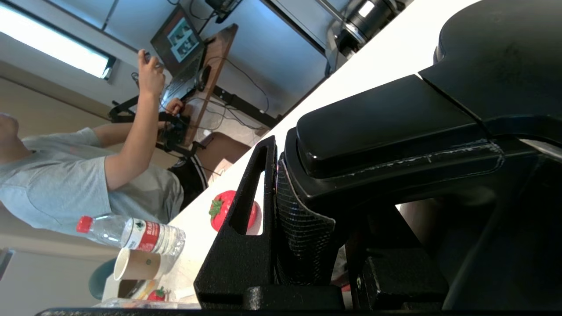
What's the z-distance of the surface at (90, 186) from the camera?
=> Around 0.8 metres.
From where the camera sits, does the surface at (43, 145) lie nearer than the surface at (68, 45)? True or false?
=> True.
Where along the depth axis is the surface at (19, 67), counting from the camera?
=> Around 2.5 metres.
